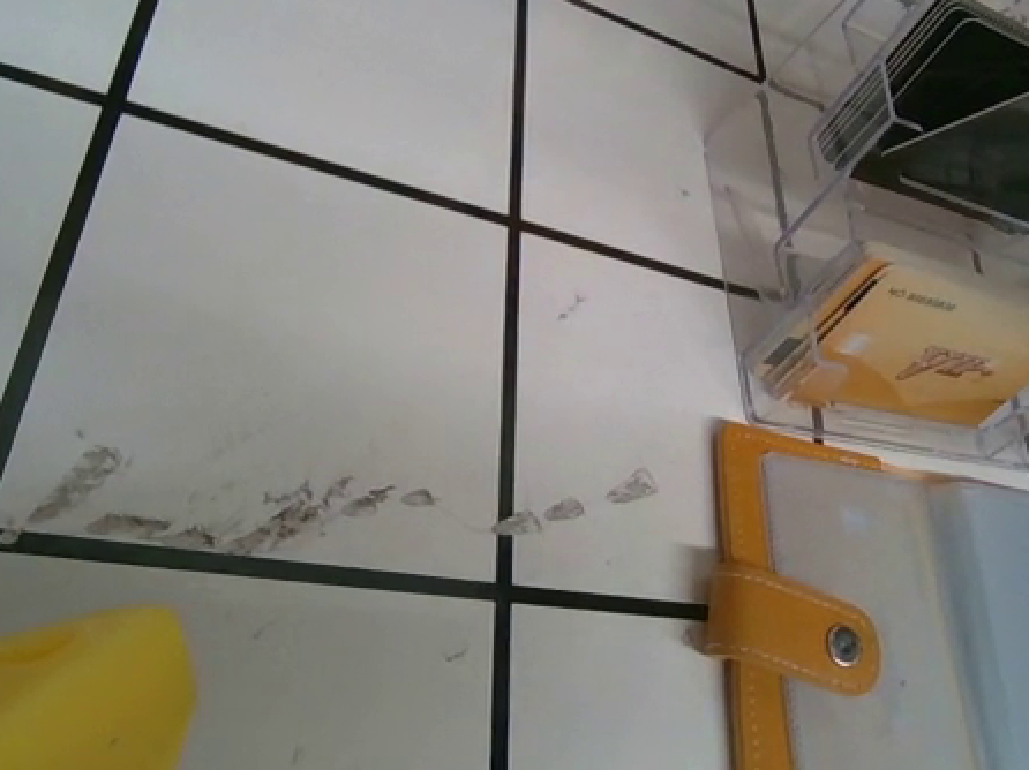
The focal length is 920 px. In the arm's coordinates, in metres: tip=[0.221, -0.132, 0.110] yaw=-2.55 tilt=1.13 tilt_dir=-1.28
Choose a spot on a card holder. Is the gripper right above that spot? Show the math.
Card holder: pixel (930, 660)
Going straight down, the gripper lands at: (344, 763)
Gap right in the picture ≈ 0.146 m
Gap up in the picture ≈ 0.033 m
Picture right, in the arm's axes = (cos(yaw), sin(yaw)) = (cos(-2.55), sin(-2.55)) = (-0.830, -0.558)
Picture up, in the arm's axes = (-sin(yaw), cos(yaw)) = (0.558, -0.830)
Move = gap right × picture right + gap up × picture up = 0.146 × (-0.830, -0.558) + 0.033 × (0.558, -0.830) = (-0.103, -0.109) m
New position = tip + move = (0.221, -0.132) + (-0.103, -0.109) = (0.118, -0.241) m
Length of the move = √((-0.103)² + (-0.109)²) = 0.150 m
Lined up (within 0.02 m)? 0.150 ≥ 0.02, so no
